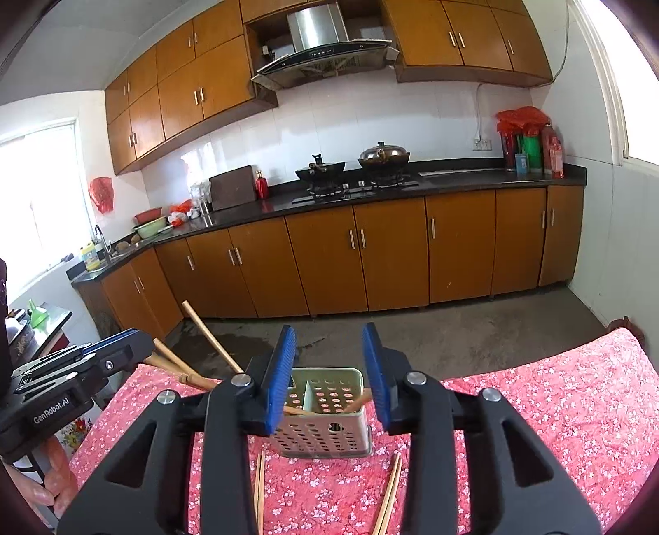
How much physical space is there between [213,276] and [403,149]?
4.845 ft

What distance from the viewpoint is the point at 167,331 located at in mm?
1685

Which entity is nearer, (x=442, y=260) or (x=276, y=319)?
(x=442, y=260)

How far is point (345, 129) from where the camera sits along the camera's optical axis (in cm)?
162.6

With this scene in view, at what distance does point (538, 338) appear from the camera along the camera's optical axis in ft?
3.315

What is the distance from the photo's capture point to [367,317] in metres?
1.604

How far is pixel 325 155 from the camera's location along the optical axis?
1.731 meters

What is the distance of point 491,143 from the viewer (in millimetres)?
1451

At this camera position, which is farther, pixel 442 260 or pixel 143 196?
pixel 143 196

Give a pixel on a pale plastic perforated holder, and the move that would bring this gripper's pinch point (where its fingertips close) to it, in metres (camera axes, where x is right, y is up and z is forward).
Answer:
(324, 427), offset (-0.006, -0.135, 0.103)

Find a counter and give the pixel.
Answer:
(556,407)

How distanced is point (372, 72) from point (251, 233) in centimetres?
142.0

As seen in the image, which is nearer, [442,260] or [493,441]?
[493,441]

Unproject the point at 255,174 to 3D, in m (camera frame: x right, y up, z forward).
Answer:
(-0.584, 0.732, 1.859)

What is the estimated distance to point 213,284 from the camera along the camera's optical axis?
66.07 inches

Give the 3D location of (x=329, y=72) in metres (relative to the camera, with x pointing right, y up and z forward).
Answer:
(0.003, 1.277, 1.309)

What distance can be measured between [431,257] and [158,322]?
1967 millimetres

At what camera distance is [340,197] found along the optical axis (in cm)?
132.2

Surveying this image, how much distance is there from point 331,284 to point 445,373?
0.826 meters
